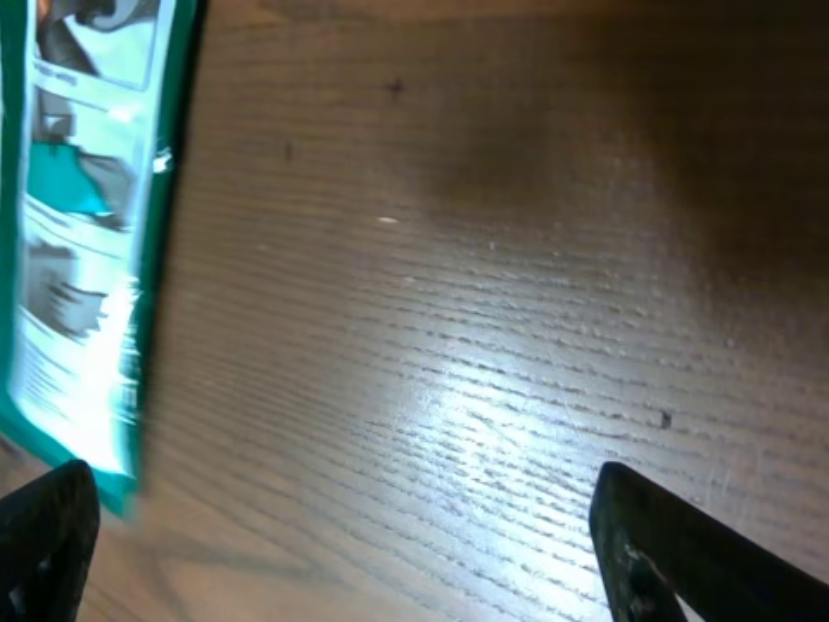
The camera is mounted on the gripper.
Gripper-view vertical move to the slim mint-green packet at (61,69): up
the slim mint-green packet at (61,69) distance along gripper axis (metres): 0.142
the slim mint-green packet at (61,69) left/right of gripper: left
